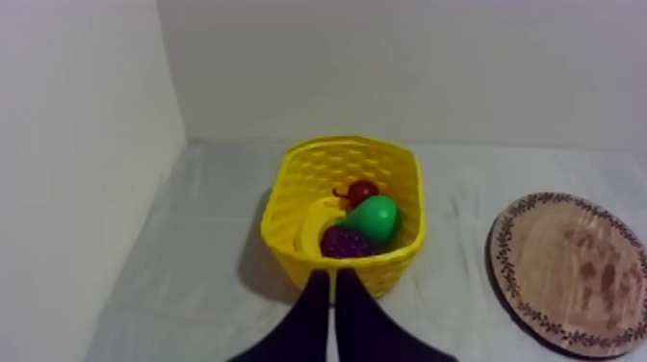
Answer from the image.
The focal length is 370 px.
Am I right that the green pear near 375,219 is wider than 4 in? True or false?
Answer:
false
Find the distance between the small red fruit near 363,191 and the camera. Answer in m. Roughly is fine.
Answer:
It's about 0.56 m away.
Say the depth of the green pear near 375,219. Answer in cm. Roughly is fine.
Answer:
49 cm.
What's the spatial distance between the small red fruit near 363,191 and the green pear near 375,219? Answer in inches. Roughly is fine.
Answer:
That's roughly 3 in.
